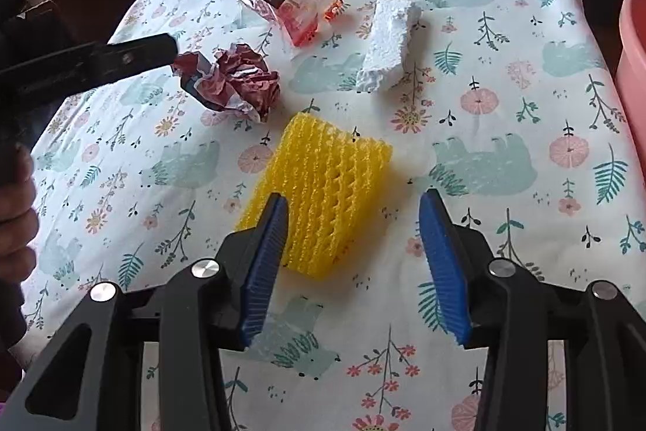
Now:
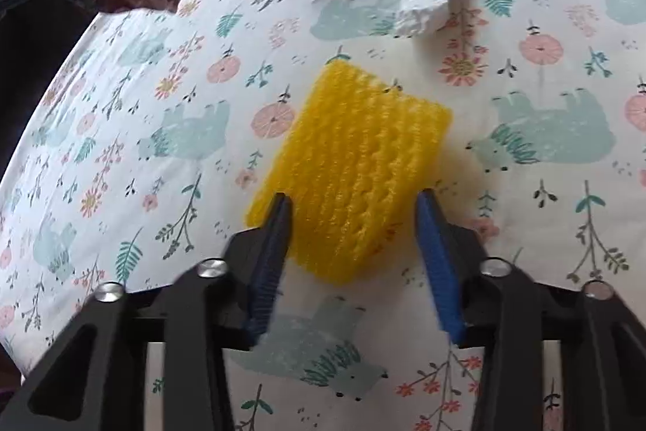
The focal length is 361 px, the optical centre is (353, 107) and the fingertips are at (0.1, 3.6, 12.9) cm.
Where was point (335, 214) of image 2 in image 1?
[300, 230]
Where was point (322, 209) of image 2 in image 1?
[295, 226]
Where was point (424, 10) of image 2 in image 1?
[381, 70]
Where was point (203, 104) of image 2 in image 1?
[197, 143]
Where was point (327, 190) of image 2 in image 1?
[299, 209]
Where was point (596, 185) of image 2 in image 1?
[516, 212]
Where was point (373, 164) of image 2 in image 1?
[334, 191]
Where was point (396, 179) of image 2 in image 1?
[352, 204]
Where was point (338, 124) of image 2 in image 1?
[305, 162]
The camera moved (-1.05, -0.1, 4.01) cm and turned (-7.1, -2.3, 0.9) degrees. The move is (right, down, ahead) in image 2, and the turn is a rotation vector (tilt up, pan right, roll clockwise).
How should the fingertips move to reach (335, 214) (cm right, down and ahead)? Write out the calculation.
Same point in image 1: (300, 230)
Lens distortion: too large to triangulate
Depth ≈ 12.2 cm
Right of the camera = (x − centre x) × depth ÷ focal length = (335 − 353) × 12.2 ÷ 361 = -0.6 cm
Down from the camera = (y − centre y) × depth ÷ focal length = (214 − 107) × 12.2 ÷ 361 = 3.6 cm
From the fingertips = (right, down, depth) − fingertips = (-0.6, 3.6, 12.2) − (0.1, 3.6, 12.9) = (-0.7, 0.0, -0.7) cm
Between the fingers? yes
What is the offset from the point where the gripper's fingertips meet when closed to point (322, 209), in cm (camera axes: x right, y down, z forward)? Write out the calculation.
Same point in image 1: (295, 226)
Lens distortion: too large to triangulate
Depth ≈ 12.3 cm
Right of the camera = (x − centre x) × depth ÷ focal length = (322 − 353) × 12.3 ÷ 361 = -1.1 cm
Down from the camera = (y − centre y) × depth ÷ focal length = (209 − 107) × 12.3 ÷ 361 = 3.5 cm
From the fingertips = (right, down, depth) − fingertips = (-1.1, 3.5, 12.3) − (0.1, 3.6, 12.9) = (-1.2, -0.1, -0.6) cm
Between the fingers? yes
